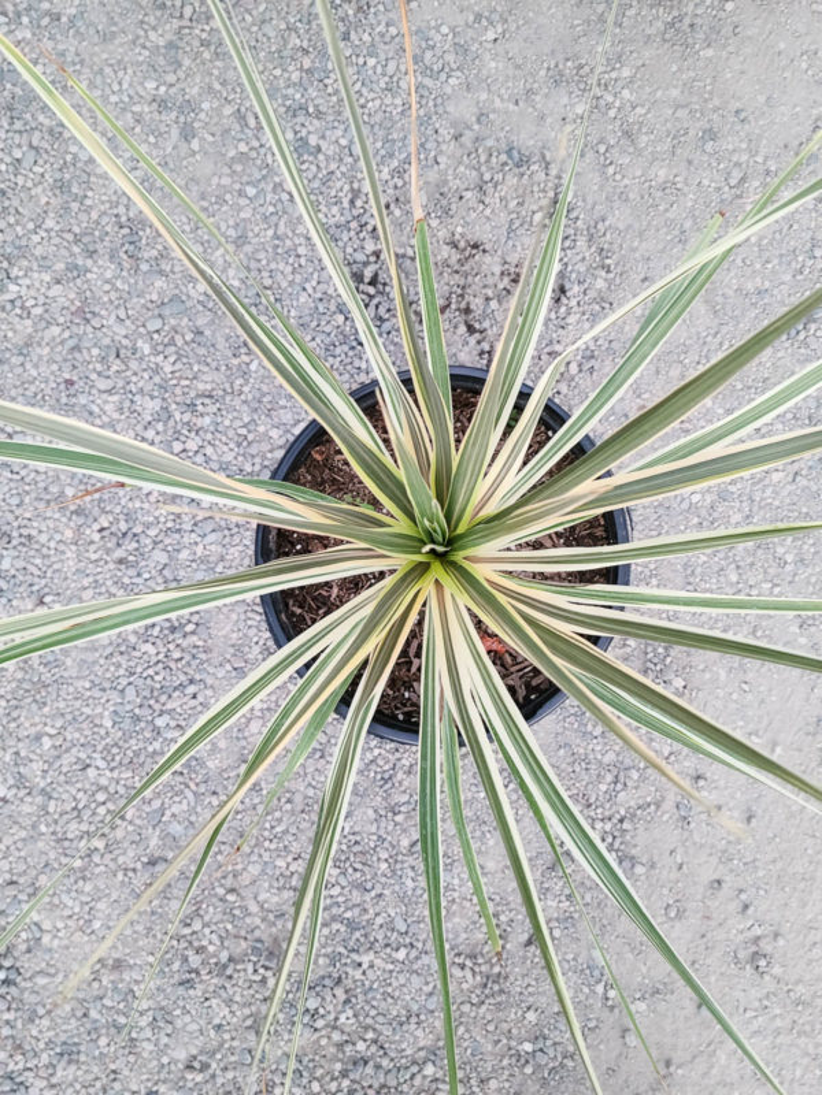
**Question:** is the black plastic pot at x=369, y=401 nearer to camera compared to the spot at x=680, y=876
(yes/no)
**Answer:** yes

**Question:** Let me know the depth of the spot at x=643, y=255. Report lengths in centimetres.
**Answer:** approx. 108.4 centimetres

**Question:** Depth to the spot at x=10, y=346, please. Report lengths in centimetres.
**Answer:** approx. 107.3 centimetres

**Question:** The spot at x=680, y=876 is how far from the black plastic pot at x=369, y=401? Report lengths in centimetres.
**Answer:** approx. 49.6 centimetres

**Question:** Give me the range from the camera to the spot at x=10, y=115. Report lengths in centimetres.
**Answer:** approx. 107.7 centimetres

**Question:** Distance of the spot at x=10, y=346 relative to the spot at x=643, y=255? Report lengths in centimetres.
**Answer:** approx. 54.0 centimetres

